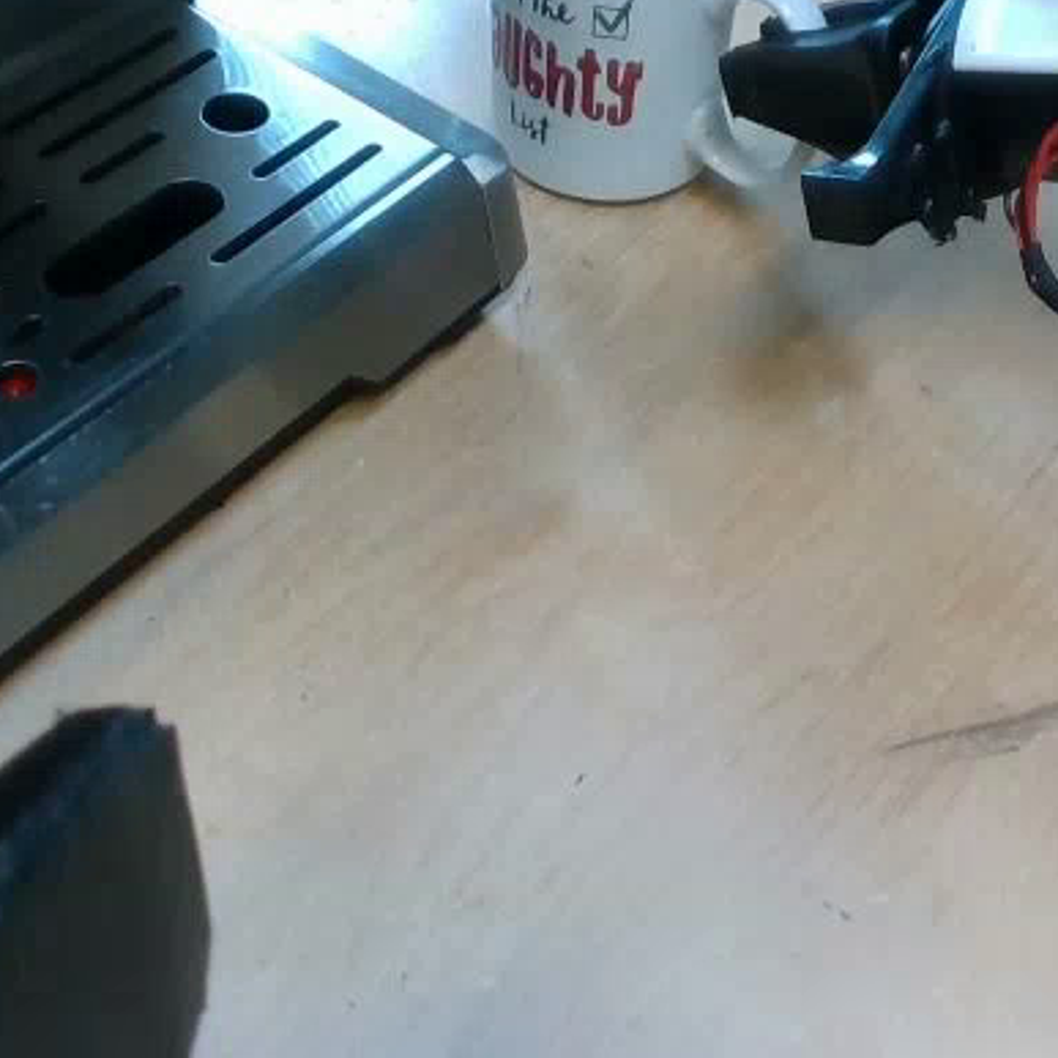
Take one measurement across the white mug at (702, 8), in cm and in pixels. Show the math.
True size ≈ 10.3 cm
Edge pixels: (494, 15), (817, 5)
Size in pixels = √((817 − 494)² + (15 − 5)²) = 323 px
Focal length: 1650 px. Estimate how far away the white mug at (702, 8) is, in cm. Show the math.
Depth = focal length × true size ÷ size in pixels = 1650 × 10.3 ÷ 323 = 52.6 cm
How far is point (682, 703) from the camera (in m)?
0.429
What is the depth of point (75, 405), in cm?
39.6
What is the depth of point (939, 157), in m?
0.432
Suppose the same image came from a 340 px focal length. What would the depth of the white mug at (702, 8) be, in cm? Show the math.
Depth = focal length × true size ÷ size in pixels = 340 × 10.3 ÷ 323 = 10.8 cm
